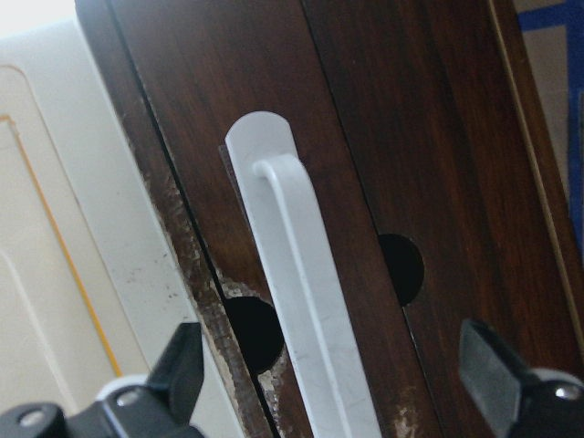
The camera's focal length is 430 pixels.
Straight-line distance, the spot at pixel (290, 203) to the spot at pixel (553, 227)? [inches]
6.4

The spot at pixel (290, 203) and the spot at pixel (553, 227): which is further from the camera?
spot at pixel (553, 227)

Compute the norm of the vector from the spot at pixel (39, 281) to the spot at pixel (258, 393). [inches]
4.3

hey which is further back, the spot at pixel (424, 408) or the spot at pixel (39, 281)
spot at pixel (424, 408)

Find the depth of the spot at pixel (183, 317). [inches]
7.8

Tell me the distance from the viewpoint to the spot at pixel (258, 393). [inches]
8.0

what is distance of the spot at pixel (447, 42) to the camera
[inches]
8.5

